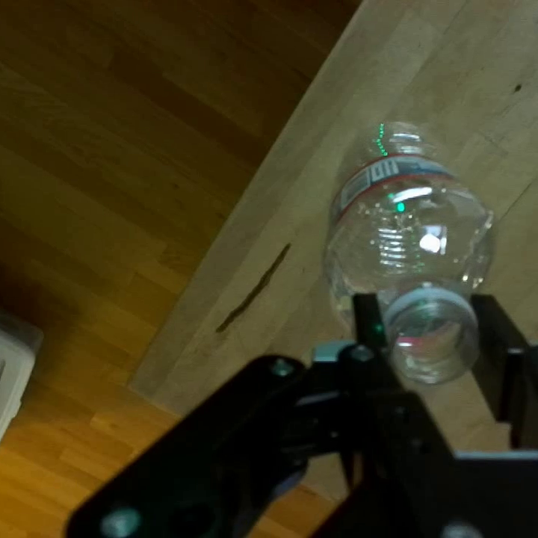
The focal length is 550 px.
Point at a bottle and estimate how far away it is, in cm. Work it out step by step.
Location: (409, 247)
Opposite edges: (326, 241), (488, 262)
Span in the image = √((488 − 326)² + (262 − 241)²) = 163 px
Physical span ≈ 5.5 cm
Depth = focal length × physical span / span in the image = 550 × 5.5 / 163 = 18.6 cm
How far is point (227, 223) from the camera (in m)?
0.344
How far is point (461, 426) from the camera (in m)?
0.395
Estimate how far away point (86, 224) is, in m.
1.344
